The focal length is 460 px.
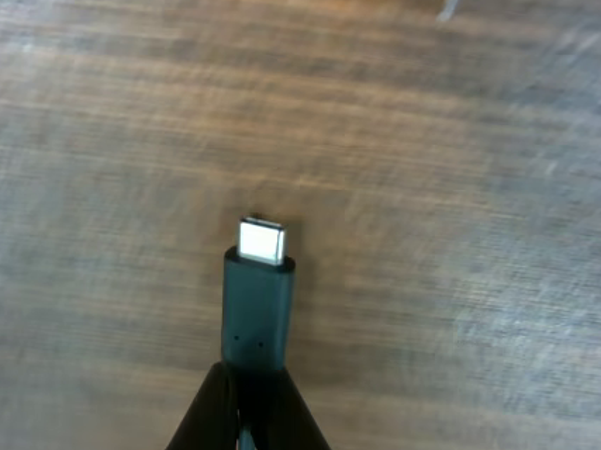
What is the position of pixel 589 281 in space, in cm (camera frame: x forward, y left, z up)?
(8.7, -5.1, -1.0)

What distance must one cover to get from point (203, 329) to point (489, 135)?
0.202 ft

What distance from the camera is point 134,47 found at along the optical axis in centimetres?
6.4

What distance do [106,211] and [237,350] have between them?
3.5 cm

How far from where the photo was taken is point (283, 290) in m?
0.080

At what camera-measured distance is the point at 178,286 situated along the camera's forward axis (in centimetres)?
8.5

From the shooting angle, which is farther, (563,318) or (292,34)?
(563,318)

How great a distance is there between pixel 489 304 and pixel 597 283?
0.019 meters

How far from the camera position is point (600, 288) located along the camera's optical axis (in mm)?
88

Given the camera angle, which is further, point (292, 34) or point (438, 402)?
point (438, 402)

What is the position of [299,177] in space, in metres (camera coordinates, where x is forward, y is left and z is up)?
(0.075, 0.000, 0.008)

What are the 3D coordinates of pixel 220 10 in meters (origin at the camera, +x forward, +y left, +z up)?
(0.062, 0.011, 0.030)

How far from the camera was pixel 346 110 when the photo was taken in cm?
7.0

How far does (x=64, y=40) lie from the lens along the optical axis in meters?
0.062

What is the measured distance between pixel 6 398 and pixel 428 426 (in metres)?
0.096

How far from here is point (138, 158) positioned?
0.072 metres

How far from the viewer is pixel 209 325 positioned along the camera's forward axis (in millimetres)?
89

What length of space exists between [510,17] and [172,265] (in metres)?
0.065

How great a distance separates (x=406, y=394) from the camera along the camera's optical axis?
0.330ft
